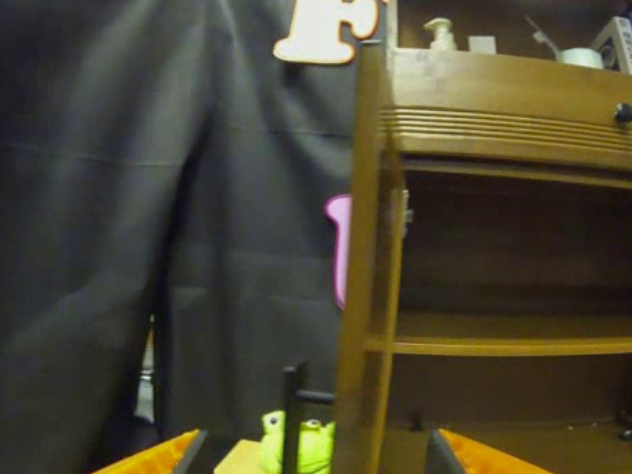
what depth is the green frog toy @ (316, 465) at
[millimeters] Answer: 496mm.
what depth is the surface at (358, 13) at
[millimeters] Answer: 829mm.
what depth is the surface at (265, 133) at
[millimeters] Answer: 837mm.
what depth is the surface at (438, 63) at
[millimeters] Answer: 434mm.
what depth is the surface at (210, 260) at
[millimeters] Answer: 798mm.
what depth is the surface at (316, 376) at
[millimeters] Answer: 816mm.
